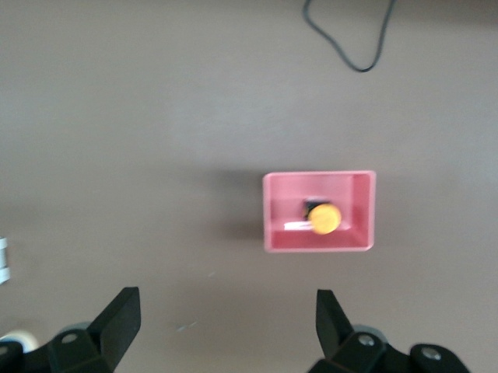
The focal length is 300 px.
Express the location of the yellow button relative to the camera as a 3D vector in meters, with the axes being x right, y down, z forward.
0.098, 0.040, 0.397
